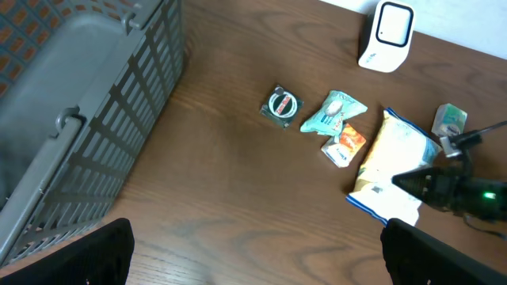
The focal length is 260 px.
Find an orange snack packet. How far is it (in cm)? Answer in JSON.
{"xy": [341, 150], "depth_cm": 48.1}
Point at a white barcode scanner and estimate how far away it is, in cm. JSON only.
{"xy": [386, 36], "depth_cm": 51.8}
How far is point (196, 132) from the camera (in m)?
0.48
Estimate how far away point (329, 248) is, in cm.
46.2
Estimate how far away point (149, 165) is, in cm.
45.6
